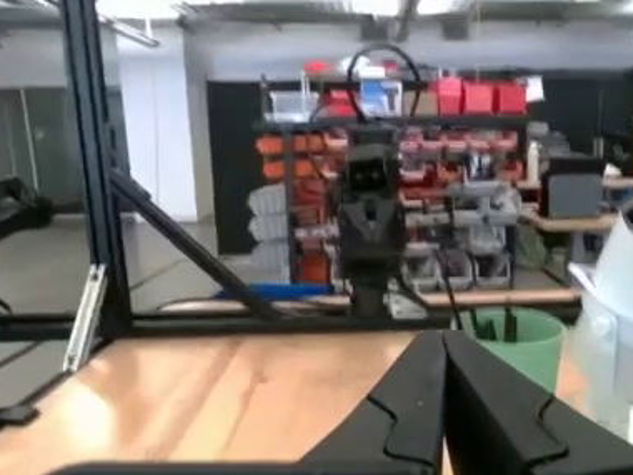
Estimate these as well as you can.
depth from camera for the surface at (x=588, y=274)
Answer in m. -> Approximately 0.47 m
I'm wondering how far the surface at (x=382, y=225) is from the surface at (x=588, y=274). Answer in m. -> Approximately 0.21 m
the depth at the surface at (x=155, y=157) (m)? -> Approximately 5.03 m
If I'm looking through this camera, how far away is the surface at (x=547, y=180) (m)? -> Approximately 2.16 m
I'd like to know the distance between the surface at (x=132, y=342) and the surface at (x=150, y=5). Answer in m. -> Approximately 4.71 m
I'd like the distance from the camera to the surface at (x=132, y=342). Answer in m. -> Approximately 0.78 m
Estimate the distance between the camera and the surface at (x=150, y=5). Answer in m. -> Approximately 4.85 m
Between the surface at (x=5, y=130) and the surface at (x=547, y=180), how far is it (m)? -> Approximately 4.60 m
